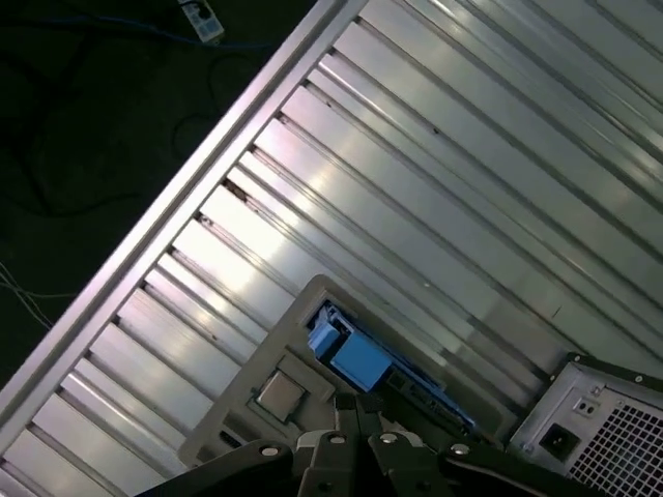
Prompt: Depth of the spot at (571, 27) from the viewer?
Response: 40.0cm or so.

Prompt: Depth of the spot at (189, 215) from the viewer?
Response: 37.8cm or so.

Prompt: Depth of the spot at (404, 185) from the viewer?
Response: 38.7cm or so.

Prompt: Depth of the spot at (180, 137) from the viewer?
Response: 120.0cm or so.

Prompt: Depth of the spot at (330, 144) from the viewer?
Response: 38.6cm or so.

